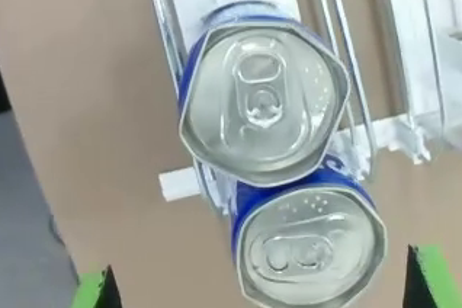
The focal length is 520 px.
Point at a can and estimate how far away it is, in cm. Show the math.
Position in the image: (263, 90)
Edge pixels: (225, 172), (295, 20)
Apparent size = √((295 − 225)² + (172 − 20)²) = 167 px
Physical size ≈ 5.1 cm
Depth = focal length × physical size ÷ apparent size = 520 × 5.1 ÷ 167 = 15.9 cm
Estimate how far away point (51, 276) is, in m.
1.369
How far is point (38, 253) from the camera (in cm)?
134.7
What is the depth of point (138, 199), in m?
0.314
